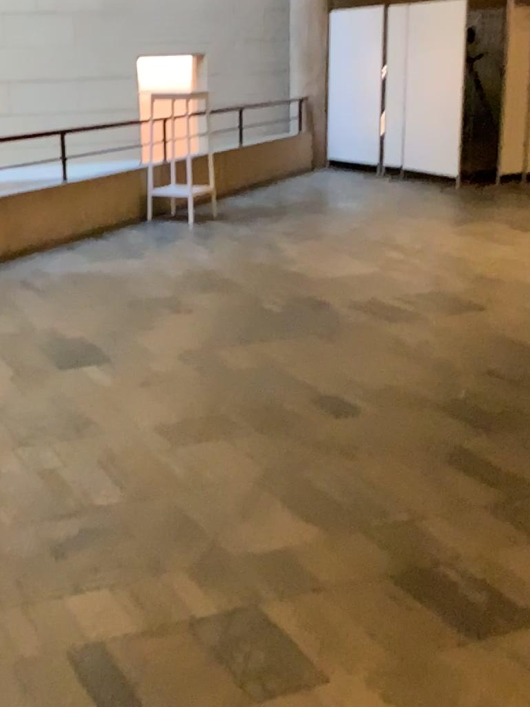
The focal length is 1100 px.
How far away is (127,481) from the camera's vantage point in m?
4.07

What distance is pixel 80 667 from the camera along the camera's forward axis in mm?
2784

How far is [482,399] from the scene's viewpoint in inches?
197

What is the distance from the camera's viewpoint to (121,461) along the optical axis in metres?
4.25

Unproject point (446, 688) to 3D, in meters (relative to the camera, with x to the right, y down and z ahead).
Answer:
(0.45, 0.83, 2.73)

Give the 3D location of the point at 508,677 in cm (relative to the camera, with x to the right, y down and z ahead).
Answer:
(61, 82, 278)

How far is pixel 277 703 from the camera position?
8.73 ft

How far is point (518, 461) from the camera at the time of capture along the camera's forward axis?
427cm

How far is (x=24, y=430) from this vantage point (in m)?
4.55

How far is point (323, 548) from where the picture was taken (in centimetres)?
354

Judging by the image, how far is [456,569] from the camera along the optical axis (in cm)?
339
